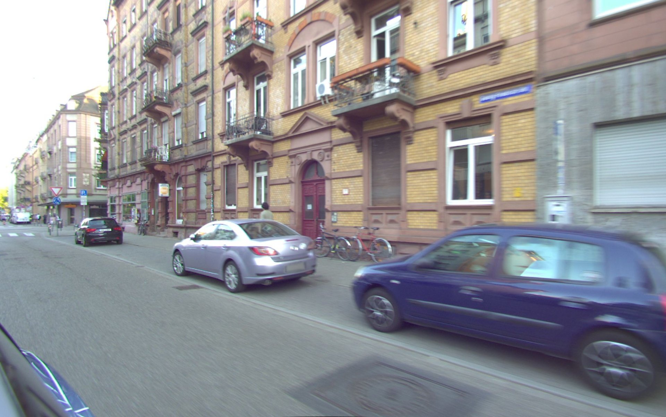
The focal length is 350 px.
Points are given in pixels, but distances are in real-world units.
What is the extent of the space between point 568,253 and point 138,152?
2824 cm

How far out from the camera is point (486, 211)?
8168 millimetres

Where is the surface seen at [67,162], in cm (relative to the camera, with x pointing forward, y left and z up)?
(4835, 3640, 614)

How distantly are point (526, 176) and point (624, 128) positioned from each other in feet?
5.96

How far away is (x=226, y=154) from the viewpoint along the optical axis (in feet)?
54.3

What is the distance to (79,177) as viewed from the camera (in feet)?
158

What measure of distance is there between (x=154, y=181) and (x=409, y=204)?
19.8m

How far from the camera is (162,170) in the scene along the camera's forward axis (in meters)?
20.9

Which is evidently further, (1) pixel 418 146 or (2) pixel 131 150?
(2) pixel 131 150

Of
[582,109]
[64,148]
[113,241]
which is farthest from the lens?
[64,148]

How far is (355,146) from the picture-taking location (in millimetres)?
10885

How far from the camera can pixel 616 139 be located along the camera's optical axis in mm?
6678

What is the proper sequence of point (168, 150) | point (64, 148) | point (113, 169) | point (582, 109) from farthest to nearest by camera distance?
point (64, 148)
point (113, 169)
point (168, 150)
point (582, 109)

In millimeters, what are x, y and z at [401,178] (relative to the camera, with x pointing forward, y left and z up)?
(9816, -2099, 802)

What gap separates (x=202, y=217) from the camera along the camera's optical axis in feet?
61.3

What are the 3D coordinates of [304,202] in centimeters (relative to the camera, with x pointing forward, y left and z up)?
(1317, 91, 17)

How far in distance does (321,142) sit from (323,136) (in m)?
0.21

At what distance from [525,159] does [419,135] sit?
2748mm

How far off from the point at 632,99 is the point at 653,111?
38cm

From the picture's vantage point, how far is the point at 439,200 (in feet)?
29.3

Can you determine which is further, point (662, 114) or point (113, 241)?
point (113, 241)

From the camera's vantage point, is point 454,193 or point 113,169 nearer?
point 454,193

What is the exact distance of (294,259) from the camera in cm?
697
